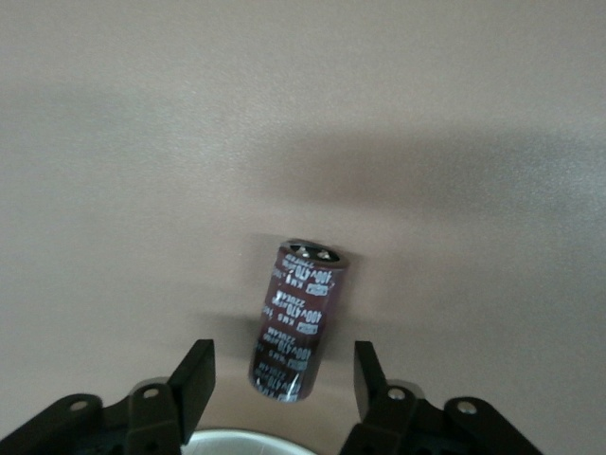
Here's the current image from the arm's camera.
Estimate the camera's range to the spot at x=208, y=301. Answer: 0.174 m
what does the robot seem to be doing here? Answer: it looks like it's getting ready to pick up the small part lying on the surface.
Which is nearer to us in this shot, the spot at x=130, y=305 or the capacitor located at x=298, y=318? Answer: the capacitor located at x=298, y=318
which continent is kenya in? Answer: kenya is in africa.
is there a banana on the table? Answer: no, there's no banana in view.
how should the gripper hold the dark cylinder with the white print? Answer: gently, by its sides
